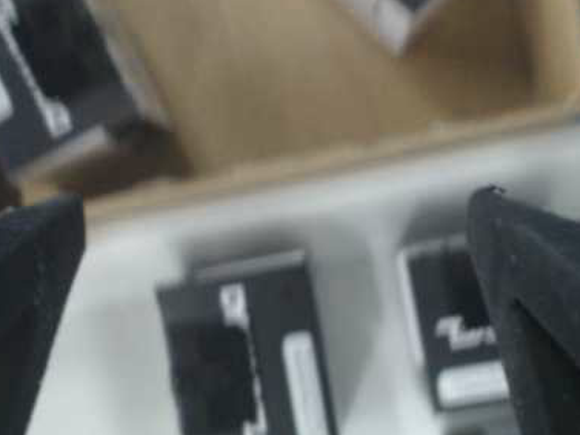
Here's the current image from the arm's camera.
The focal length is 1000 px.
Looking at this photo, what's the depth of the surface at <533, 103> (millimeters)? Just the number.
Answer:
347
The surface at <299, 174> is how far from the camera (millimeters)? Just the number.
Answer:
300
How far does the camera sit from the surface at <250, 295> (millimeters)? Just the number.
Answer:
300
What distance separates the black box @ <248, 374> from the camera (millimeters)? Just the number.
Answer:
297
Tell me how far into the scene the surface at <8, 400> sits, measured from the camera. In millimeters, please. Just the number.
Answer:
132
